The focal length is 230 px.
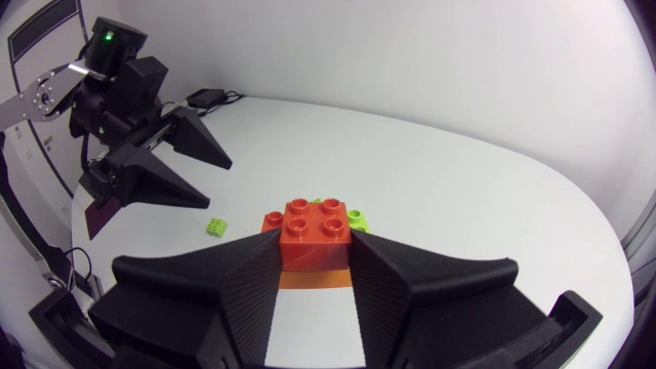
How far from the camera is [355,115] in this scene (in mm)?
704

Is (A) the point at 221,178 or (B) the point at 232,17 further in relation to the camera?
(B) the point at 232,17

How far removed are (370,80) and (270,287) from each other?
671mm

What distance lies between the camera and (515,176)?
408 mm

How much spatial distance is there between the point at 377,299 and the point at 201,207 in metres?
0.172

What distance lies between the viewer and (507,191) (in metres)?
0.384

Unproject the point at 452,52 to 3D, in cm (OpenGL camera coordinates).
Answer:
(33.2, 29.8, -45.6)

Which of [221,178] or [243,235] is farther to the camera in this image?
[221,178]

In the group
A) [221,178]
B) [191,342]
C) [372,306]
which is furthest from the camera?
[221,178]

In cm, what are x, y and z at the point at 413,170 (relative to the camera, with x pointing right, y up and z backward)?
(20.6, 0.4, -48.2)

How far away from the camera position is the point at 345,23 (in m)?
0.562

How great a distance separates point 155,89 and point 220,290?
22.1cm

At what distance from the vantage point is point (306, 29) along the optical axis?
640mm

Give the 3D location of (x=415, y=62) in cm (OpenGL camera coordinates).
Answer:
(25.5, 29.2, -53.1)

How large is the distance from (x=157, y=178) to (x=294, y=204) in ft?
0.394

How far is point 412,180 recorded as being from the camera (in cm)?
45.9

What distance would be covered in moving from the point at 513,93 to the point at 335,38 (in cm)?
52.3

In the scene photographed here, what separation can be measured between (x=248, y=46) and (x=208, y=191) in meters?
0.624

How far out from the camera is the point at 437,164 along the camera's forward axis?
0.482 metres

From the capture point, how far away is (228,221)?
44.5 centimetres

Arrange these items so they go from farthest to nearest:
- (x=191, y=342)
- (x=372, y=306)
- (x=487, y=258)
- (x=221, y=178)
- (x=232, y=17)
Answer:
(x=232, y=17) → (x=221, y=178) → (x=487, y=258) → (x=372, y=306) → (x=191, y=342)

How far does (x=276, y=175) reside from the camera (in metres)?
0.535
